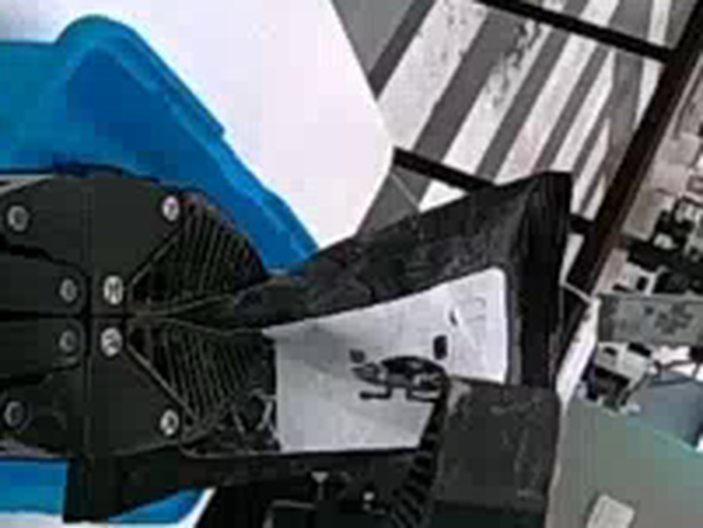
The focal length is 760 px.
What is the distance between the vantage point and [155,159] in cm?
52.0

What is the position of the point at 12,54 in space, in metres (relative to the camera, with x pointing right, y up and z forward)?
(-0.155, 0.097, 0.398)

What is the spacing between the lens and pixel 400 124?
2.699 m

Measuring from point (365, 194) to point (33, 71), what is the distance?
494 millimetres

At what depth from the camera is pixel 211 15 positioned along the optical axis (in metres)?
0.540

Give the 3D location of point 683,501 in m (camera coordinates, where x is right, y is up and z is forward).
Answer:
(1.029, -0.742, 2.172)

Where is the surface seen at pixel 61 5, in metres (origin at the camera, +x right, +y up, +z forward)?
(-0.148, 0.135, 0.444)

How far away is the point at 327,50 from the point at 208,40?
149 mm

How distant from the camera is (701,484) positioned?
2.174 meters

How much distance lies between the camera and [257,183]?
0.530 metres

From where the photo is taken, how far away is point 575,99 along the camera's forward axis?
4636 millimetres

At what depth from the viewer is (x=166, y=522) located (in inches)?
22.45

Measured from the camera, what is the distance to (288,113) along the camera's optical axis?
2.162ft

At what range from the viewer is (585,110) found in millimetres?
4984
